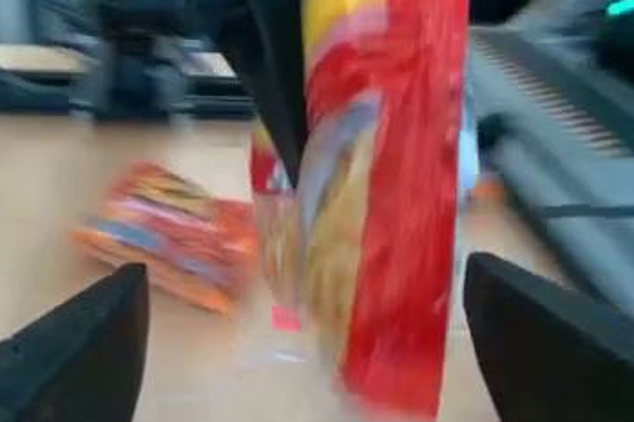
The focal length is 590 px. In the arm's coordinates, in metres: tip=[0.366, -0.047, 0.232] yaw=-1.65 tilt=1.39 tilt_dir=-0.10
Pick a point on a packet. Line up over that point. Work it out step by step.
Packet: pixel (388, 142)
Spot straight below the gripper: below the image
Error right in the image: about 0.014 m
Error up in the image: about 0.014 m
Image right, in the arm's axes = (cos(yaw), sin(yaw)) = (cos(-1.65), sin(-1.65)) = (-0.079, -0.997)
Image up, in the arm's axes = (-sin(yaw), cos(yaw)) = (0.997, -0.079)
Move = error right * image right + error up * image up = 0.014 * (-0.079, -0.997) + 0.014 * (0.997, -0.079) = (0.013, -0.015) m
New position = tip + move = (0.366, -0.047) + (0.013, -0.015) = (0.379, -0.062) m
Distance to move = sqrt(0.013^2 + (-0.015)^2) = 0.01985 m
Lined up to begin with (within 0.02 m)? 0.01985 < 0.02, so yes
